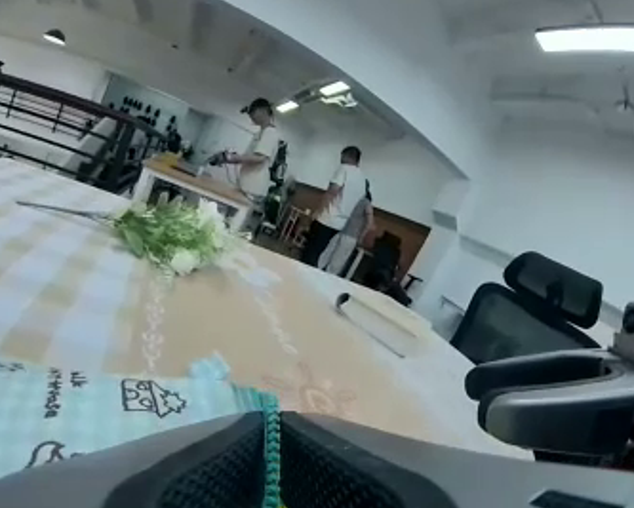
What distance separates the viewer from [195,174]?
7.127 feet

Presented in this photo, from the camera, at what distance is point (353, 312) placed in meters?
0.541

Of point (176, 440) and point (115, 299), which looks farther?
point (115, 299)

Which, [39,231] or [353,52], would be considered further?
[353,52]

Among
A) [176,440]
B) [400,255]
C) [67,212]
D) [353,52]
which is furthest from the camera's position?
[400,255]

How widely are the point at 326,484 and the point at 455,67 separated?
13.674ft

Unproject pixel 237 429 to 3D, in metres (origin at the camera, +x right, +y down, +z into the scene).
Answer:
(-0.026, 0.060, 0.085)

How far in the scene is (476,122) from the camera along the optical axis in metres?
3.492

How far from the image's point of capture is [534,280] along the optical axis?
94.5 centimetres

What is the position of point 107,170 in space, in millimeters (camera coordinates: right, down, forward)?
(-1751, -757, 2021)

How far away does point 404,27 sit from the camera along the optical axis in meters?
2.669

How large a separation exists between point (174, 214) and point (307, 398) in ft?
1.020

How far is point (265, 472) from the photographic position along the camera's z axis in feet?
0.288

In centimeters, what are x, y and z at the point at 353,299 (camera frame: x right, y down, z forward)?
(7.0, 8.6, 54.5)

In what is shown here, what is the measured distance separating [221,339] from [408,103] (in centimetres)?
341.7

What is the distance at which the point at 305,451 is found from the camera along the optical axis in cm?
7.9

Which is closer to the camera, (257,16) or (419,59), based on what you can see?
(257,16)

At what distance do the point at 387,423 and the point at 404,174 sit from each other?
16.102 feet

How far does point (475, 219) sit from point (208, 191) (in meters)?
3.266

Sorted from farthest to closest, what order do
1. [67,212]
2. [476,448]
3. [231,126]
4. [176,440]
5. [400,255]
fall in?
1. [231,126]
2. [400,255]
3. [67,212]
4. [476,448]
5. [176,440]

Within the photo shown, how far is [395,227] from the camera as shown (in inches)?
180.34

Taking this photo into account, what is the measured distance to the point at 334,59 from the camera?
251.4 cm

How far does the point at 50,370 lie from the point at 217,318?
0.623 feet
